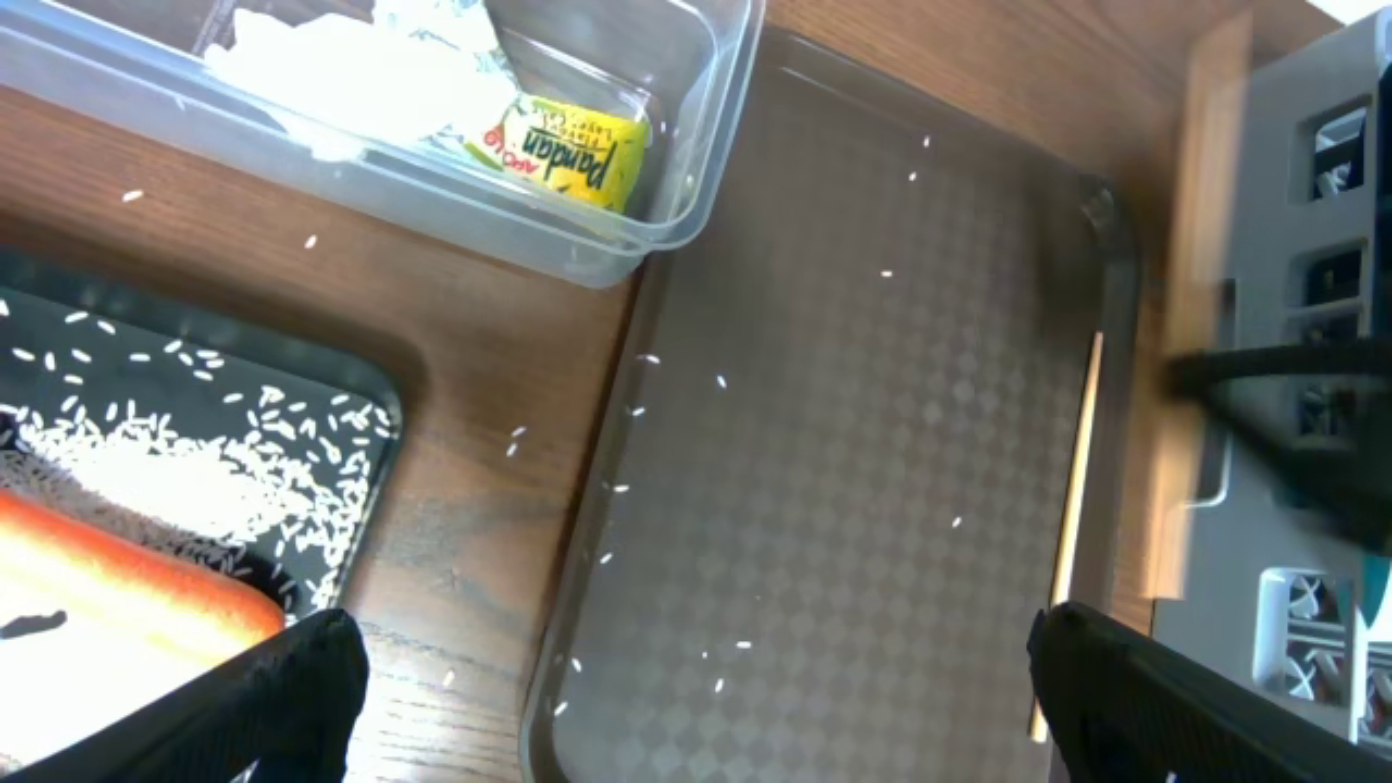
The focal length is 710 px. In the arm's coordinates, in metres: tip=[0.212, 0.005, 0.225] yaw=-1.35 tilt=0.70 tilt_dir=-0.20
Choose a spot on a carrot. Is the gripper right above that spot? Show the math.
Carrot: at (146, 594)
Spot straight below the gripper: (525, 555)
Error right in the picture: about -0.132 m
Error up in the picture: about -0.012 m
Picture right, in the arm's axes = (cos(yaw), sin(yaw)) = (cos(-1.35), sin(-1.35)) = (0.219, -0.976)
Picture up, in the arm's axes = (-sin(yaw), cos(yaw)) = (0.976, 0.219)
Move = error right * picture right + error up * picture up = -0.132 * (0.219, -0.976) + (-0.012) * (0.976, 0.219) = (-0.041, 0.126) m
New position = tip + move = (0.212, 0.005) + (-0.041, 0.126) = (0.171, 0.131) m
Length of the move = sqrt((-0.041)^2 + 0.126^2) = 0.133 m
Lined up (within 0.02 m)? 0.133 >= 0.02, so no
